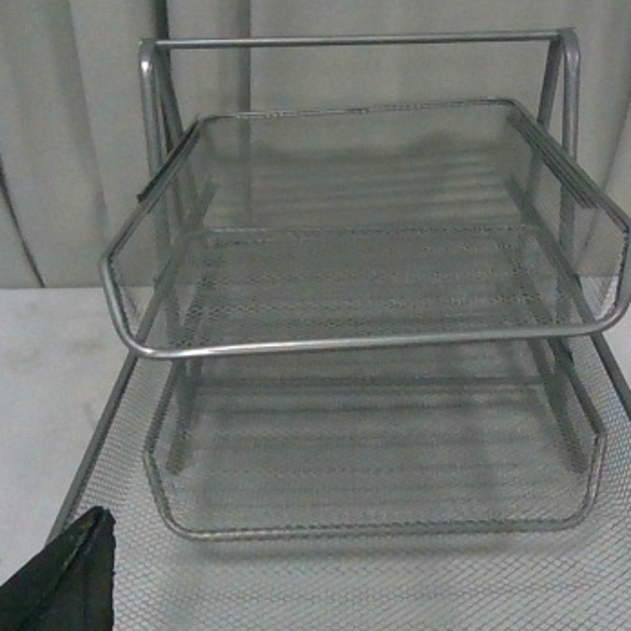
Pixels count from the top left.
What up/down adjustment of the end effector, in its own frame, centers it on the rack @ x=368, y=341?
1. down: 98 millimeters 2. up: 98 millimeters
1. down: 98 millimeters
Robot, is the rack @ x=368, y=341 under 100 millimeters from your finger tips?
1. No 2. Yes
1. No
